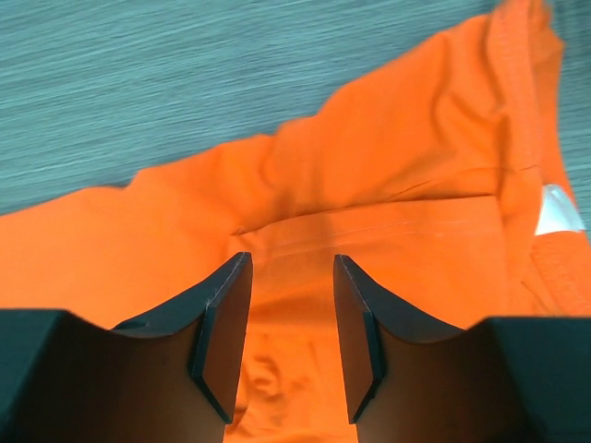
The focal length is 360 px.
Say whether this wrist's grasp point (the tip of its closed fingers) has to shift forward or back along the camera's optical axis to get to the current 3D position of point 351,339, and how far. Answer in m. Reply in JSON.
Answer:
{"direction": "back", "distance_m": 0.048}

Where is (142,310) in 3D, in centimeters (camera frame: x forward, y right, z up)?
(23.6, -10.1, -5.9)

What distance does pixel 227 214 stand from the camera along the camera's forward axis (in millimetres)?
217

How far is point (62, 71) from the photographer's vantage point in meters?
0.235

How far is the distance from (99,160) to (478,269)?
238 millimetres

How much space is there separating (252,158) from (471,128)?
120mm

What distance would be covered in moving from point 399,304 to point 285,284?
0.112 meters

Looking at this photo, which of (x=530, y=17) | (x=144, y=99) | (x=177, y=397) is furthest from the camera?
(x=144, y=99)

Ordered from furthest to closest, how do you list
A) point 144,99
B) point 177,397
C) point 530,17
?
point 144,99 → point 530,17 → point 177,397

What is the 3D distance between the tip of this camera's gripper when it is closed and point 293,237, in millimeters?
51

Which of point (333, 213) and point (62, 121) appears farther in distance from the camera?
point (62, 121)

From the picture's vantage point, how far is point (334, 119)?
0.638ft

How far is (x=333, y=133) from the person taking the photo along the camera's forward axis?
19.6 cm

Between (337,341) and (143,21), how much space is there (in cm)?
22.9

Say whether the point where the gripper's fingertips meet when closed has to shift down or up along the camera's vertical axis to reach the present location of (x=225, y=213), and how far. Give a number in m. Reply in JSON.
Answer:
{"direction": "up", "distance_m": 0.022}

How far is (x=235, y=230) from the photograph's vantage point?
0.216 m

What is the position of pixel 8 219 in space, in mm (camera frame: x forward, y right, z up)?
(246, -199, 1)

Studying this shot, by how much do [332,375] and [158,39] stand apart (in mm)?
231

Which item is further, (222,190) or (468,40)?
(222,190)

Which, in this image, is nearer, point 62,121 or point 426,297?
point 426,297

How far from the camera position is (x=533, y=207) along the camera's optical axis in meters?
0.178

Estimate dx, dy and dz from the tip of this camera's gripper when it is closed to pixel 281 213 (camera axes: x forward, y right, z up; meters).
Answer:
(0.061, -0.006, 0.022)

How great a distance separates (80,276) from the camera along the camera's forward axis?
0.792ft

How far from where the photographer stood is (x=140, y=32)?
225 mm

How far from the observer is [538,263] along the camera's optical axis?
0.645ft

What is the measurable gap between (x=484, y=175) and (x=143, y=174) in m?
0.191

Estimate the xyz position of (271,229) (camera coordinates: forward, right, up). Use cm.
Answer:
(20.4, -1.4, -0.5)
